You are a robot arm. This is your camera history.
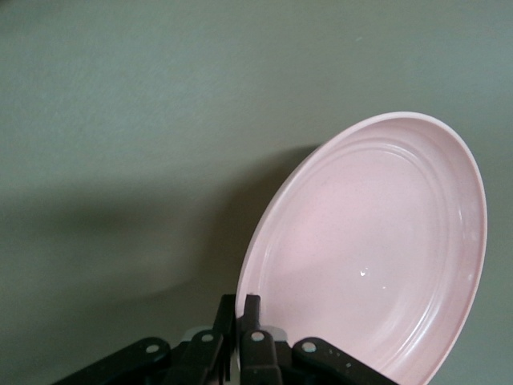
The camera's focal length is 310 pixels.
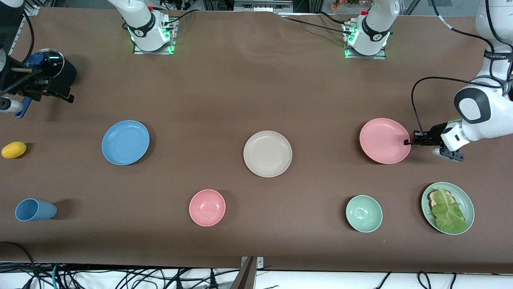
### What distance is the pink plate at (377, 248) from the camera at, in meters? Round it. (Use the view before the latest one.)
Around 0.19m

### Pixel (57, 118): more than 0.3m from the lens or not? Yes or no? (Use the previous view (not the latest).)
No

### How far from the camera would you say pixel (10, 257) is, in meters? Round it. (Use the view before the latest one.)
Around 0.17m

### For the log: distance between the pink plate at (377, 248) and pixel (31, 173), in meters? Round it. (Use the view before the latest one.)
Around 0.20m

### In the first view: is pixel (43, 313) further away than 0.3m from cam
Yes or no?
No

